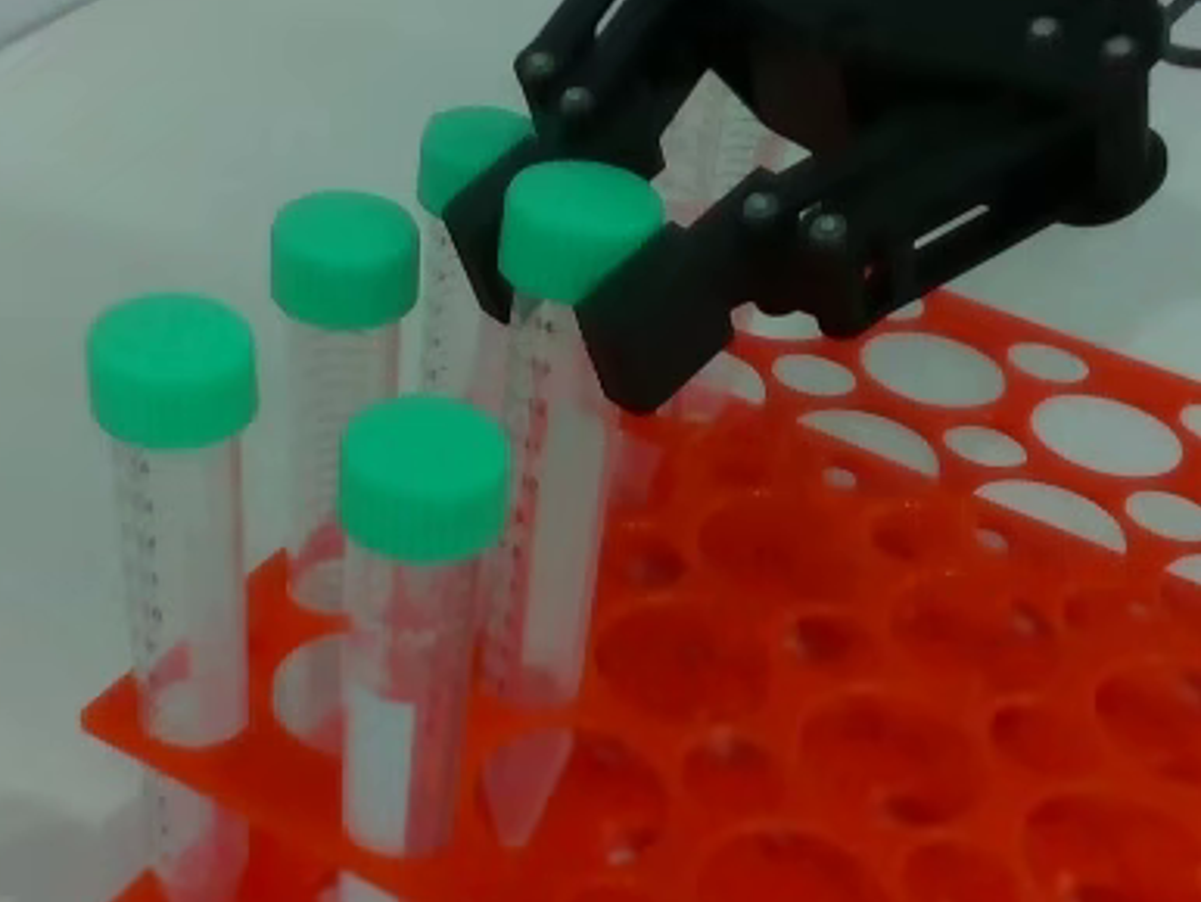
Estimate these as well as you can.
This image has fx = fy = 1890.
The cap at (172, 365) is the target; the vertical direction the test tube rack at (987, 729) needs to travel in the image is up.
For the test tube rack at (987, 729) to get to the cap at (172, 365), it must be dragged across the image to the left.
